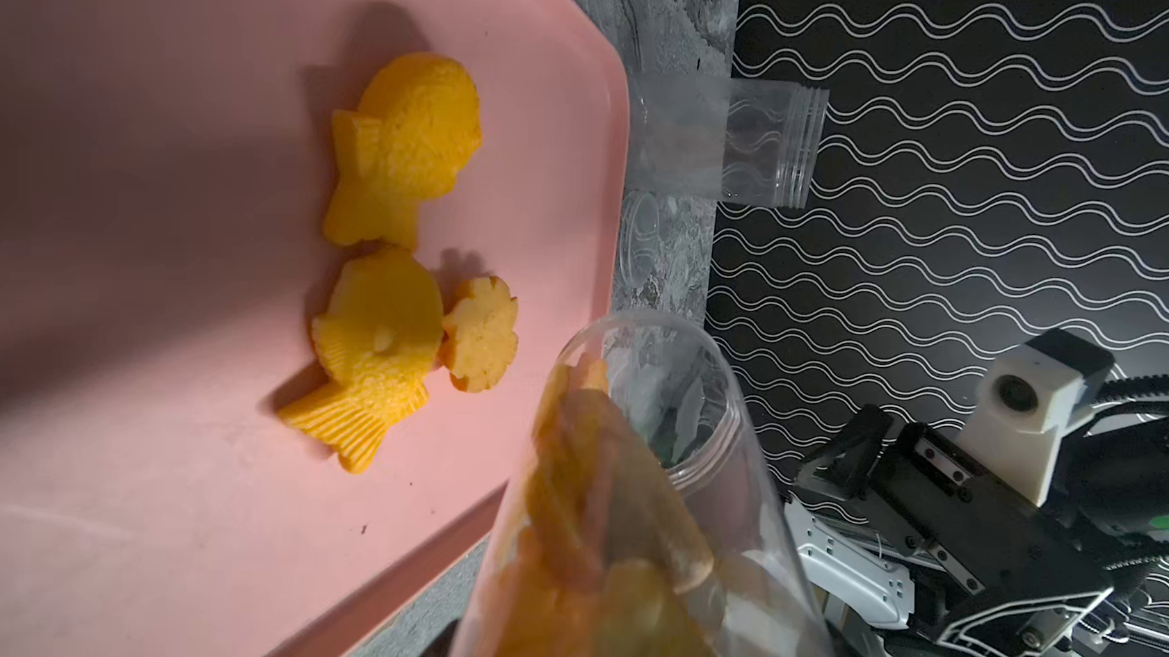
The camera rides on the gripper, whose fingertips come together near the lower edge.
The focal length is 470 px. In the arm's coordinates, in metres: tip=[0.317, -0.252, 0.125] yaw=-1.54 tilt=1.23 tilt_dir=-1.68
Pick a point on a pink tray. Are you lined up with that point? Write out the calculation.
Pink tray: pixel (197, 562)
Where the gripper would land, going straight down: (266, 508)
Offset right in the picture ≈ -0.017 m
Offset up in the picture ≈ 0.000 m
Picture right, in the arm's axes = (cos(yaw), sin(yaw)) = (cos(-1.54), sin(-1.54)) = (0.031, -1.000)
Picture up, in the arm's axes = (-sin(yaw), cos(yaw)) = (1.000, 0.031)
Move = offset right × picture right + offset up × picture up = -0.017 × (0.031, -1.000) + 0.000 × (1.000, 0.031) = (-0.001, 0.017) m
Goal = tip + move = (0.317, -0.252) + (-0.001, 0.017) = (0.316, -0.235) m
Length of the move = √((-0.001)² + 0.017²) = 0.017 m
Lined up (within 0.02 m)? 0.017 < 0.02, so yes
